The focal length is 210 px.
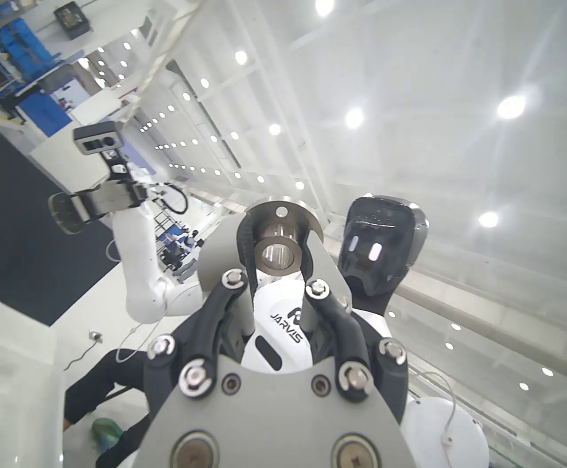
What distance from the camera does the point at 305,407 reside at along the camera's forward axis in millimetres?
54

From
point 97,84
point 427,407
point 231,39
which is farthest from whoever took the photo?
point 97,84

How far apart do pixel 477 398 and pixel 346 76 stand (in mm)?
7108

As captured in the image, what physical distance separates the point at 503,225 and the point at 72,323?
595.1 cm

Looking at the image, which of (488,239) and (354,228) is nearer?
(354,228)

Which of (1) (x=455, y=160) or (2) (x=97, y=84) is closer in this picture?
(1) (x=455, y=160)

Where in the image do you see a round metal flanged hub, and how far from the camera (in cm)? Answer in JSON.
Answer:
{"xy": [275, 254], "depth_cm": 13.3}

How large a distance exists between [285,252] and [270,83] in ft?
16.92

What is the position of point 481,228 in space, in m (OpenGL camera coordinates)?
(3.775, 0.152, -3.677)

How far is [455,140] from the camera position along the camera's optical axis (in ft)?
10.15

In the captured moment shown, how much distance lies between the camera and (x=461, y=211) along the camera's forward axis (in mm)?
3717

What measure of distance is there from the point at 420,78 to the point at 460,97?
0.61m

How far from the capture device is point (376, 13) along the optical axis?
2615mm

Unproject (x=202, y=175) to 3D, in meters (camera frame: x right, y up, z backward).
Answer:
(-2.909, 2.441, -8.295)

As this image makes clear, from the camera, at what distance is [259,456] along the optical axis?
45 mm

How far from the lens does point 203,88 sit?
5502 millimetres

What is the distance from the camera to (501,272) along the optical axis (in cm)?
388.8

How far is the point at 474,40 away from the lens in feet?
7.24
